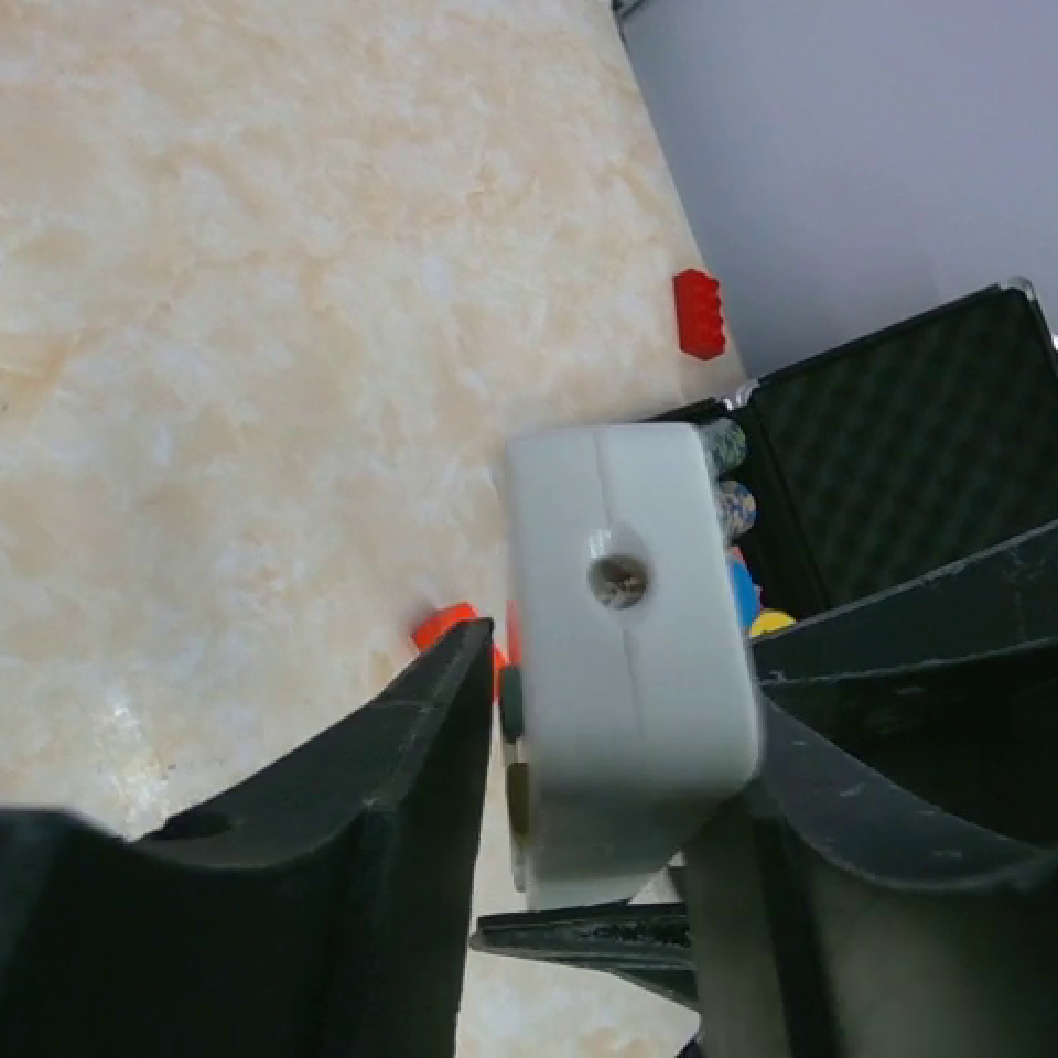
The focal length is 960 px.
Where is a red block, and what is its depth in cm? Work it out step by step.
Pixel: (697, 287)
Edge pixels: (696, 269), (702, 357)
Size in pixels = √((702 − 696)² + (357 − 269)²) = 88 px
Physical size ≈ 6.9 cm
Distance from the camera = focal length × physical size ÷ size in pixels = 960 × 6.9 ÷ 88 = 75.3 cm
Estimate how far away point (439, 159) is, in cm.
59.5
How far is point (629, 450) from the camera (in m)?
0.093
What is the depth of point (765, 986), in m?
0.075
